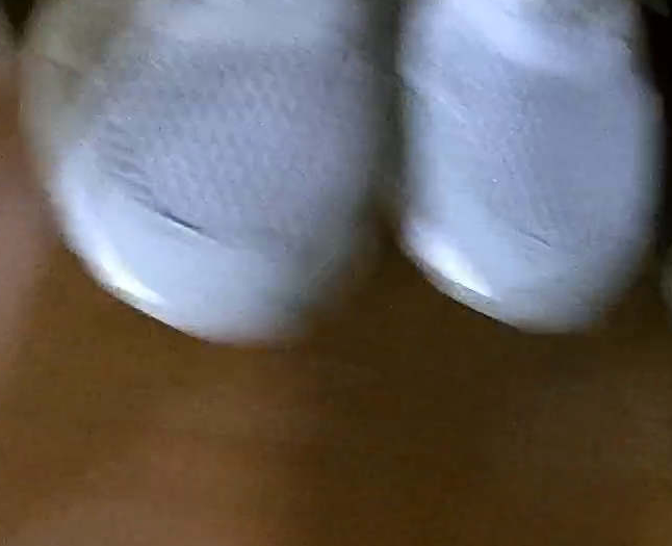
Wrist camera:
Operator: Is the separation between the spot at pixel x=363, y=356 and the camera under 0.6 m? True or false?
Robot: true
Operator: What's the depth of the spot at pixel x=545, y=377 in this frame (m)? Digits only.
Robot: 0.365
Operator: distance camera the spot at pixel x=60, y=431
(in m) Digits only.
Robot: 0.353
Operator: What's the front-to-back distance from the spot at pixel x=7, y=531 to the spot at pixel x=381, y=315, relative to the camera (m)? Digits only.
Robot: 0.053
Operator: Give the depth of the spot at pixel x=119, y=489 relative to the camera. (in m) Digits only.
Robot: 0.339
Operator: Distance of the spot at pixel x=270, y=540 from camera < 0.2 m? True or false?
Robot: false
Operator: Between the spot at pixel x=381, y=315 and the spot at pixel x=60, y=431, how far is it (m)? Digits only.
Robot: 0.166
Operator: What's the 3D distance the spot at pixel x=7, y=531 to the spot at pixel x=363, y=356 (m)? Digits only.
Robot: 0.191
